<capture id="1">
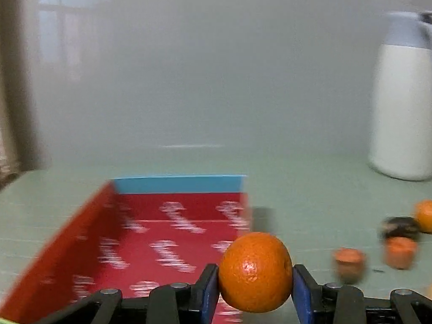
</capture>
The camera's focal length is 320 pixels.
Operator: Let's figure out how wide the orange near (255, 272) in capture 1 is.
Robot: About 32 mm, judging by the image.
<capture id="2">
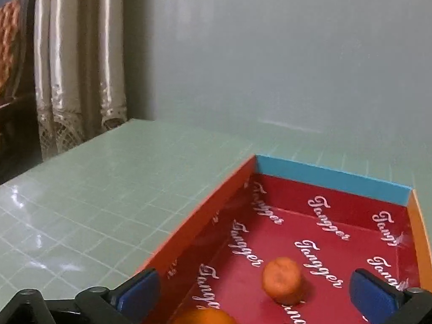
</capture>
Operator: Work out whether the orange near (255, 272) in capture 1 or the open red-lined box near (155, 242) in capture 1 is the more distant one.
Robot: The farther one is the open red-lined box.
